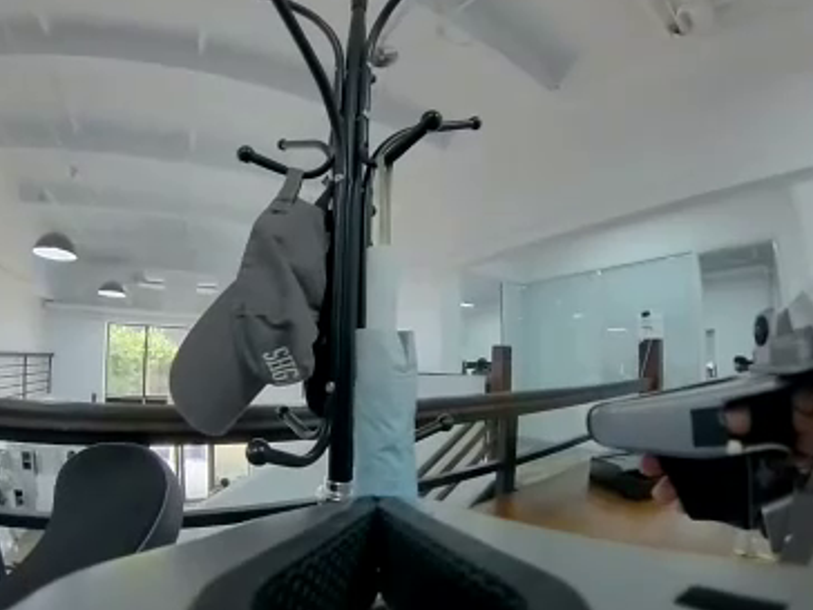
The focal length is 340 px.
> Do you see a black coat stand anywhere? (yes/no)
Yes
